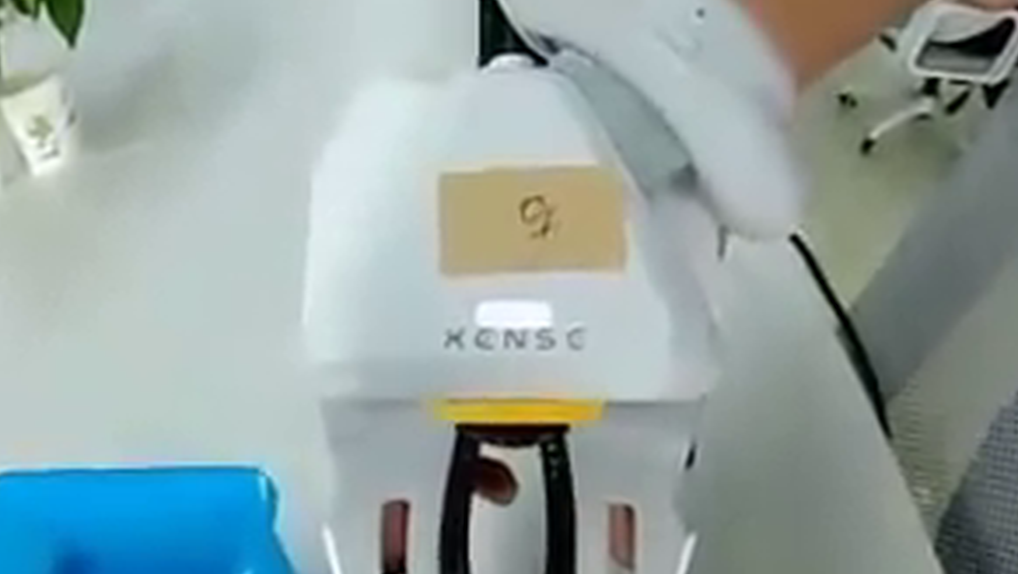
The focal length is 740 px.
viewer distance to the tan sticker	9.5cm
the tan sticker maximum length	2.4cm
